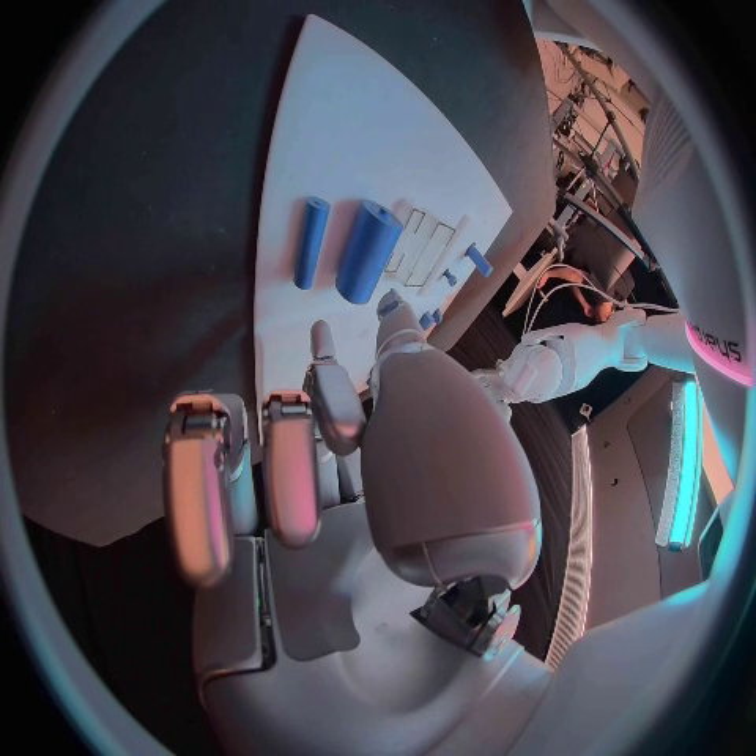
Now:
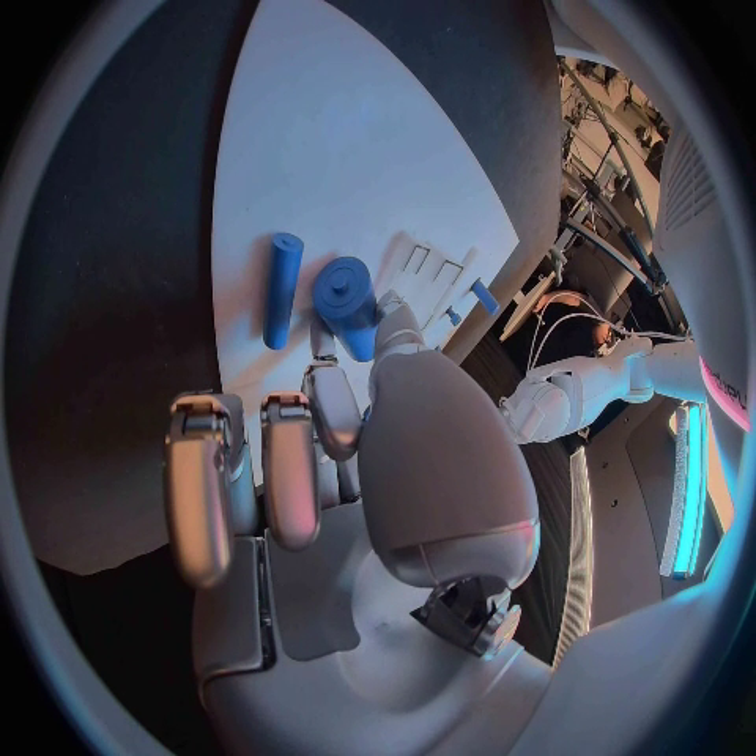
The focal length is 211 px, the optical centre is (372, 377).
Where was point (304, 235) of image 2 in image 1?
[330, 199]
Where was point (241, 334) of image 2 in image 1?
[276, 277]
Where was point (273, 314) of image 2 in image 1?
[304, 260]
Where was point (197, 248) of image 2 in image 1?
[250, 205]
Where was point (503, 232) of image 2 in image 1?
[495, 203]
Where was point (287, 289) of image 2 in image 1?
[316, 240]
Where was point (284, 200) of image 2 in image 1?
[316, 173]
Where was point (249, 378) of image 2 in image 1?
[281, 320]
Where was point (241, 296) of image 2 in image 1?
[279, 245]
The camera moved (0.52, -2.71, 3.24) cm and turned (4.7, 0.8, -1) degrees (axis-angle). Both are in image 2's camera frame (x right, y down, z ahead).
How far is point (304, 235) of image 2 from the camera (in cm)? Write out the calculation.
Same point in image 1: (330, 199)
Lens distortion: too large to triangulate
Depth ~ 9.3 cm
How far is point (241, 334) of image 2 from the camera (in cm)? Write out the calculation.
Same point in image 1: (276, 277)
Lens distortion: too large to triangulate
Depth ~ 10.6 cm
